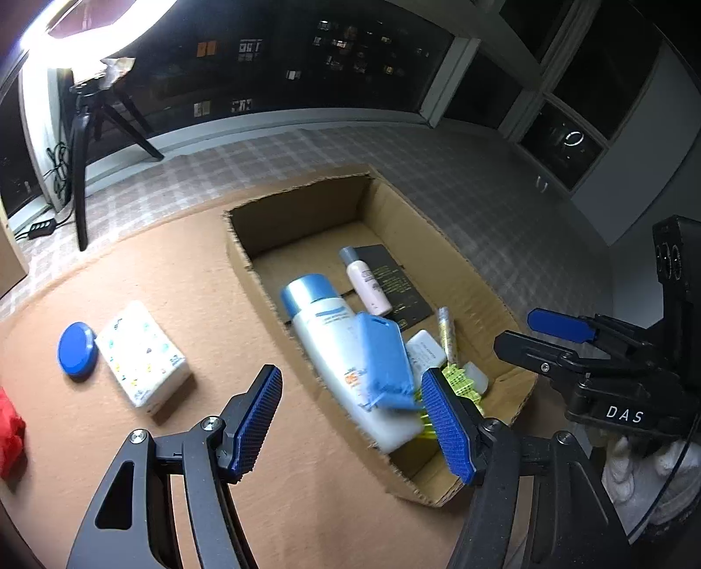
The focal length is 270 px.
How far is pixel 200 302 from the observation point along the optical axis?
0.200 m

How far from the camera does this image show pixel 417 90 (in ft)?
1.749

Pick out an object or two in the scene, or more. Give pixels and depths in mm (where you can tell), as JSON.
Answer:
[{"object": "blue phone stand", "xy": [384, 361], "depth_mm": 168}, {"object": "blue cap", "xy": [309, 293], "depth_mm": 193}, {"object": "open cardboard box", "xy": [302, 210], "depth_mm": 228}, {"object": "blue disc", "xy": [77, 356]}, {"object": "patterned tube", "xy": [446, 333], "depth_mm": 232}, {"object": "white patterned packet", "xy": [140, 355], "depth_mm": 139}]

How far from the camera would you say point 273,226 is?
0.217 m

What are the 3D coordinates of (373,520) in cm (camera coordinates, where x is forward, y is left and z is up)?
(14.6, -1.7, -16.2)

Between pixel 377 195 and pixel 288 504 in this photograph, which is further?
pixel 377 195

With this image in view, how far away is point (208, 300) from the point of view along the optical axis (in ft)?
0.666

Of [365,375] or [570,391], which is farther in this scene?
[365,375]

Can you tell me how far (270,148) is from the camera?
35.1 cm

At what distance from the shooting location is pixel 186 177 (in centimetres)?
27.4

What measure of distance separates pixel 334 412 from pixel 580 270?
0.655m

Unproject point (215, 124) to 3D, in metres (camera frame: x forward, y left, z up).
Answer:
(0.324, 0.216, 0.279)

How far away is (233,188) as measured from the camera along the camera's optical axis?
11.15 inches

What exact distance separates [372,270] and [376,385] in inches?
5.06

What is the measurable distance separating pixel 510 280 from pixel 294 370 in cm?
31.3

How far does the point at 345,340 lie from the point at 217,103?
0.421m

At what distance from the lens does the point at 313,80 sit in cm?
37.5

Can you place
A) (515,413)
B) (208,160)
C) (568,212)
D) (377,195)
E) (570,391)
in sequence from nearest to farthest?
1. (570,391)
2. (515,413)
3. (377,195)
4. (208,160)
5. (568,212)
